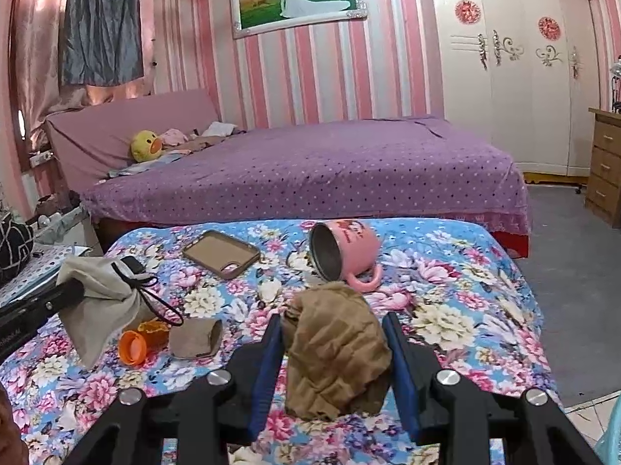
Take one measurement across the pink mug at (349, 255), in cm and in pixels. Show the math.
True size ≈ 9.0 cm
Edges: (312, 259), (378, 253)
Apparent size = sqrt((378 - 312)^2 + (259 - 253)^2) = 66 px
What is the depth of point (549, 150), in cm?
199.6
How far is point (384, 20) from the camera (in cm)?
226.2
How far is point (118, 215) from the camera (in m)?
1.22
